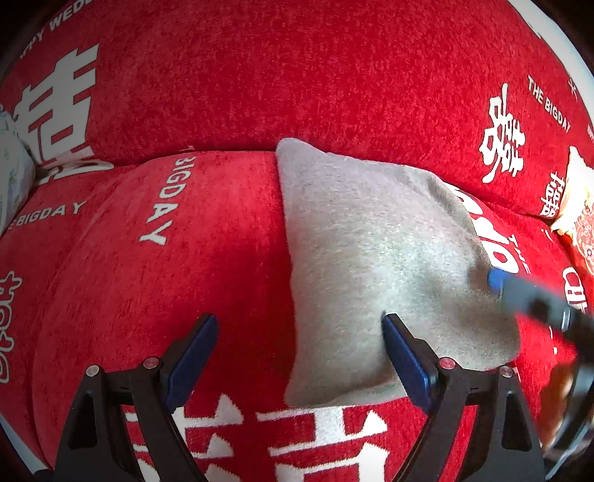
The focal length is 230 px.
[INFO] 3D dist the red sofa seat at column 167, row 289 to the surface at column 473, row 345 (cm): 23.6
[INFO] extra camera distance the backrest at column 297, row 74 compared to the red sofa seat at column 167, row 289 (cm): 5.1
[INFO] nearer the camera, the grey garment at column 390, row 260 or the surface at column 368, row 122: grey garment at column 390, row 260
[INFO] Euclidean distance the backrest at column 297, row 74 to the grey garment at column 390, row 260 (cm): 24.3
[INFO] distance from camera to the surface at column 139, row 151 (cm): 28.3
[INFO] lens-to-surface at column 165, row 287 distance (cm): 16.6
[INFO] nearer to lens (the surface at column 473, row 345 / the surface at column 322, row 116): surface at column 473, row 345
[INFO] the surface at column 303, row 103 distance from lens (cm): 24.7
